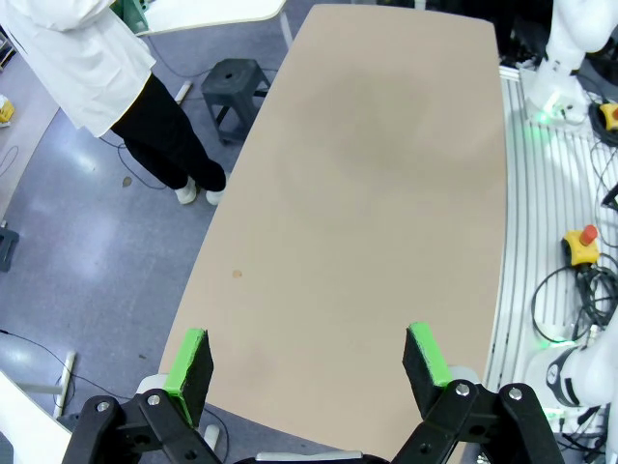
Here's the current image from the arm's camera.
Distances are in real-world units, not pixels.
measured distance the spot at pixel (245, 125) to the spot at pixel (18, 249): 2.1 metres
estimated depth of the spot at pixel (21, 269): 2.0 metres
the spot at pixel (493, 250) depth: 0.6 metres
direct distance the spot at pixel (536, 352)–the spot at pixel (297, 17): 2.6 metres
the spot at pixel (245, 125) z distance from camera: 1.8 metres
